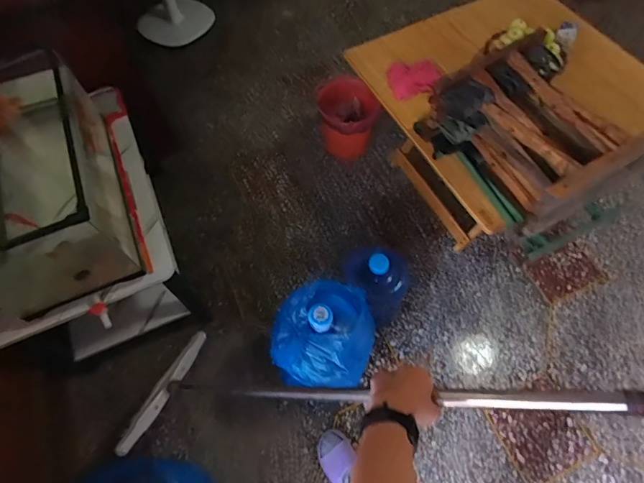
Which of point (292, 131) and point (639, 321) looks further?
point (292, 131)

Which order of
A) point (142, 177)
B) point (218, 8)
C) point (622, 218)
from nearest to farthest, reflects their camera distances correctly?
point (142, 177) → point (622, 218) → point (218, 8)

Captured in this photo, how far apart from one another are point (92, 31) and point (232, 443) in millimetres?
1856

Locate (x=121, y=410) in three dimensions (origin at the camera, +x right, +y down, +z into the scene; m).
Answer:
(-0.714, 0.604, 1.443)

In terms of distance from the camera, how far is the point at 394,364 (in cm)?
142.7

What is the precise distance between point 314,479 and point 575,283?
1.20m

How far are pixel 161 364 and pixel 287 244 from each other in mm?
660

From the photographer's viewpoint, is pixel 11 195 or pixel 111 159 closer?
pixel 111 159

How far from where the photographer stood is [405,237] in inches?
66.47

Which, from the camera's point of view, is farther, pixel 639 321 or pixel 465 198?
pixel 639 321

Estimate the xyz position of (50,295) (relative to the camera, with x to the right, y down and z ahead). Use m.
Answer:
(-0.679, 0.136, 1.012)

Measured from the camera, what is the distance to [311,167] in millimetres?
1871

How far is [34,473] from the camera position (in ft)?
3.53

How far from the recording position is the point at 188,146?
191.3 centimetres

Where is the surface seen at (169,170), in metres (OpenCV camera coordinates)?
(-0.680, -0.317, 1.811)

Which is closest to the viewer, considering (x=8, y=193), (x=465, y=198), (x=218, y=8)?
(x=465, y=198)

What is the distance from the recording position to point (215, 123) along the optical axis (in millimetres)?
2035

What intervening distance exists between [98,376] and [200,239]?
2.029 ft

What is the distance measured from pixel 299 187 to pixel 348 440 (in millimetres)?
1052

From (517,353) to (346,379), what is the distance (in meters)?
0.75

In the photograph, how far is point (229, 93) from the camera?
2.12 m

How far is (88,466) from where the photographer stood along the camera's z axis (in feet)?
3.96

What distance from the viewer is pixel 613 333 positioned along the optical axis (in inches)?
57.77
